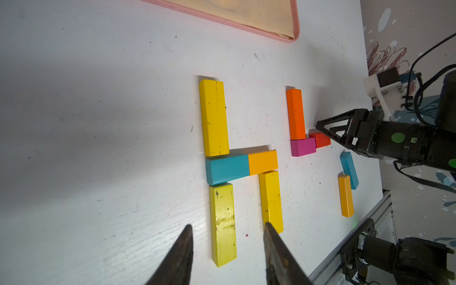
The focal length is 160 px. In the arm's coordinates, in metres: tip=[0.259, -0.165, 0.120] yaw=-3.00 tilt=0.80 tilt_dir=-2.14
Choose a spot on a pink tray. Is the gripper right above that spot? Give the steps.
Pink tray: at (296, 24)
Where the gripper would land: (175, 195)
Error right in the image: about 0.218 m
Error up in the image: about 0.282 m
Image right, in the arm's axes = (cos(yaw), sin(yaw)) = (cos(-3.00), sin(-3.00)) = (-0.990, -0.141)
Image up, in the arm's axes = (-sin(yaw), cos(yaw)) = (0.141, -0.990)
Move = error right * image right + error up * image up = 0.218 * (-0.990, -0.141) + 0.282 * (0.141, -0.990) = (-0.176, -0.310) m
Target = tip + move = (0.259, -0.165) + (-0.176, -0.310) = (0.083, -0.475) m
Length of the move = sqrt((-0.176)^2 + (-0.310)^2) = 0.356 m
Lined up (within 0.02 m)? 0.356 >= 0.02, so no
